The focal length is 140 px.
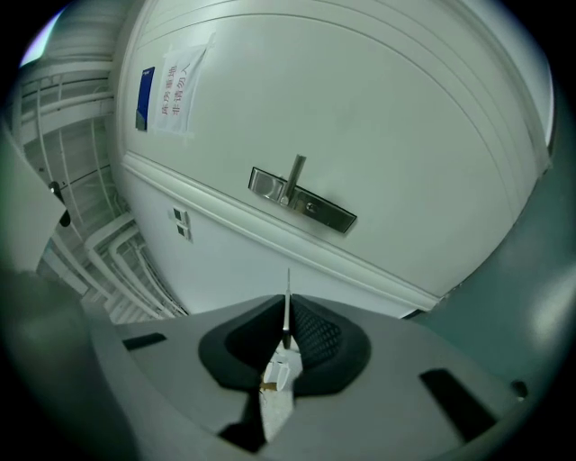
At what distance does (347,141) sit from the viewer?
0.272 meters

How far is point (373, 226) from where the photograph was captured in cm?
37.3

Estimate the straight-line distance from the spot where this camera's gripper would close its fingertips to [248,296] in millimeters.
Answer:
863

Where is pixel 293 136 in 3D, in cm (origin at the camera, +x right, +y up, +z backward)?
(1.6, 23.2, -29.5)

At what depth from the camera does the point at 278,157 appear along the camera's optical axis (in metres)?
0.333

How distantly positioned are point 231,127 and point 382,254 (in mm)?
626

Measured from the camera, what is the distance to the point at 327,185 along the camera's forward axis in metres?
0.346

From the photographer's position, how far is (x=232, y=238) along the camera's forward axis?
549 mm

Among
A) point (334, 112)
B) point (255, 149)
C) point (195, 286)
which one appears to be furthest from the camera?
point (195, 286)

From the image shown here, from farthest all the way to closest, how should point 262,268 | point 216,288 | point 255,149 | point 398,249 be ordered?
1. point 216,288
2. point 262,268
3. point 398,249
4. point 255,149

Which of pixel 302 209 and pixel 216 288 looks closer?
pixel 302 209

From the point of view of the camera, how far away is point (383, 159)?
0.269 m

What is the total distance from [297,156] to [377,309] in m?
0.818

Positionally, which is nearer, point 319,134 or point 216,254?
point 319,134

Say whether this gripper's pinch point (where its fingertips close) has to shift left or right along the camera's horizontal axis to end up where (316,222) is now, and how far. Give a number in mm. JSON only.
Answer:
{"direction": "right", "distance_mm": 97}

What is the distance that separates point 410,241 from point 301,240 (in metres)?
0.380

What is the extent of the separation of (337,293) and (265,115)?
722mm

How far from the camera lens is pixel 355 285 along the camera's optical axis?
528mm

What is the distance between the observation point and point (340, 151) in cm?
28.9

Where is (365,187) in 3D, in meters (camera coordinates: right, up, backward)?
(0.206, 0.113, -0.320)

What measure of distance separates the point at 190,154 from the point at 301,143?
0.385 metres

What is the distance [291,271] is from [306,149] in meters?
0.461

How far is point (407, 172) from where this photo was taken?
265 mm

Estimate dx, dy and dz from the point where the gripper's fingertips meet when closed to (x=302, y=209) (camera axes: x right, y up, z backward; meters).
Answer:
(0.052, 0.115, -0.286)

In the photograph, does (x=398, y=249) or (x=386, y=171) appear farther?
(x=398, y=249)

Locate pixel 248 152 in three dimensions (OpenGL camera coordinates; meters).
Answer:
(-0.108, 0.219, -0.342)

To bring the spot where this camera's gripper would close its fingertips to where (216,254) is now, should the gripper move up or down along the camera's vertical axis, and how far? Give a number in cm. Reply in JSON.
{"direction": "down", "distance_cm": 7.1}
